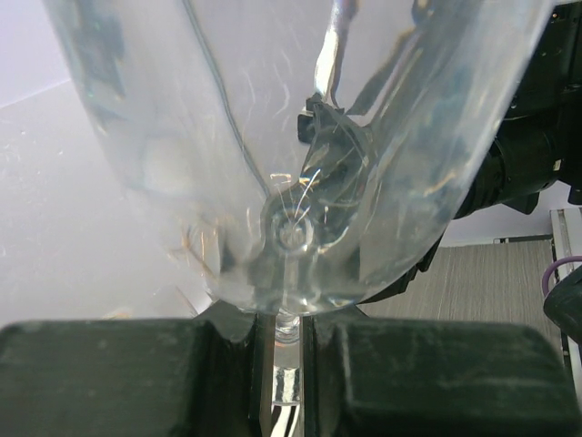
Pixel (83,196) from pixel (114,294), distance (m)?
0.21 meters
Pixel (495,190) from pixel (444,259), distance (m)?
0.46 meters
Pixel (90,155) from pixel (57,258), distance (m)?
0.22 meters
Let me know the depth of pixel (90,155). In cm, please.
73 centimeters
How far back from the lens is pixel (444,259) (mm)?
648 millimeters
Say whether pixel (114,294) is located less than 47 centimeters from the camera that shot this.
no
